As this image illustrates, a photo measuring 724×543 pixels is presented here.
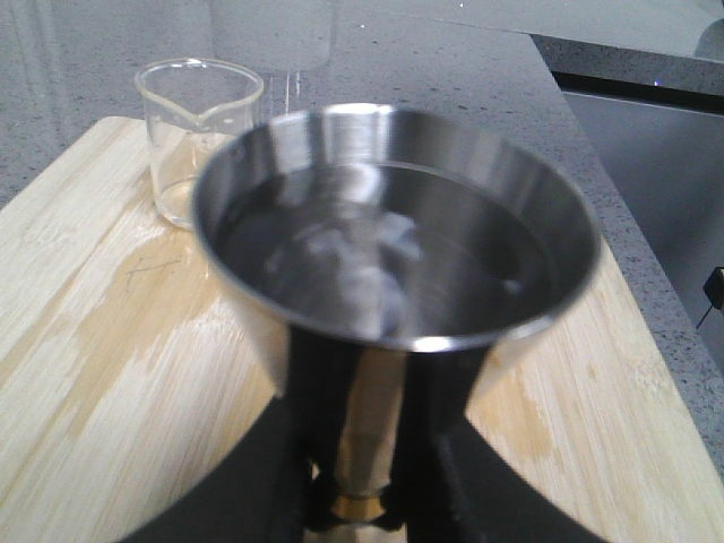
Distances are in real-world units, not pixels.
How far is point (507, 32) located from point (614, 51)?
131mm

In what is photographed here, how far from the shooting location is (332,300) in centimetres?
10.4

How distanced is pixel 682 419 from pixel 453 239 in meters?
0.15

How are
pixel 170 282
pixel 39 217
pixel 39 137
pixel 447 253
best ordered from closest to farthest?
1. pixel 447 253
2. pixel 170 282
3. pixel 39 217
4. pixel 39 137

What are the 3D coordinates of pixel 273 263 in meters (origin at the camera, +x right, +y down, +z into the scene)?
(-0.016, 0.002, 0.098)

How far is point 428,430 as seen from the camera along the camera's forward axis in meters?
0.07

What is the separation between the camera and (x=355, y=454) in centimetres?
7.7

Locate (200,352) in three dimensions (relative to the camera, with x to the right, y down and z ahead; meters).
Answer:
(-0.056, 0.036, 0.192)

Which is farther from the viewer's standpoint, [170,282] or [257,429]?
[170,282]

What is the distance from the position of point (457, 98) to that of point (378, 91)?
68mm

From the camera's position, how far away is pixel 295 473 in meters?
0.08

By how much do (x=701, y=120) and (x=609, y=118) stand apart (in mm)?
118

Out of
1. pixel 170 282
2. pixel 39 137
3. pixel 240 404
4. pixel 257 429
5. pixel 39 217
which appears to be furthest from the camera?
pixel 39 137

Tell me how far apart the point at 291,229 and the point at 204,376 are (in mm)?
103

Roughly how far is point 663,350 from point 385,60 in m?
0.37

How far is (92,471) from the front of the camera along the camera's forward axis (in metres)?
0.15

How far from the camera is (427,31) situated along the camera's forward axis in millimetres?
633

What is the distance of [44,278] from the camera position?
8.28 inches

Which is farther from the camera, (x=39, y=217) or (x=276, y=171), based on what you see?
(x=39, y=217)

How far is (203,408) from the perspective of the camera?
0.17 metres

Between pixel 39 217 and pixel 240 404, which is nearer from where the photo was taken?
pixel 240 404

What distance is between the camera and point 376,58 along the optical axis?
1.749ft

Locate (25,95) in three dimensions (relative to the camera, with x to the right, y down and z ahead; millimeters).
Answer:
(-223, -102, 373)
